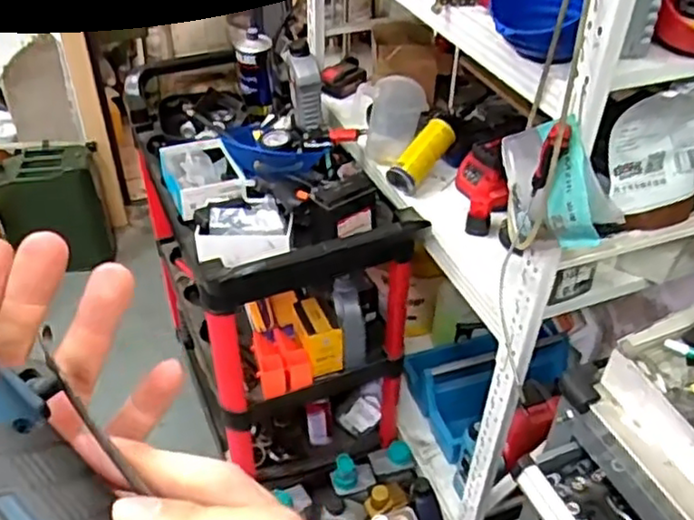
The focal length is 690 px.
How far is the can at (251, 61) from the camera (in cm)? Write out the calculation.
Opposite edges: (253, 26), (253, 107)
Actual size ≈ 19.2 cm
Size in the image = 107 - 26 = 81 px
Distance = focal length * actual size / size in the image = 690 * 19.2 / 81 = 163.6 cm
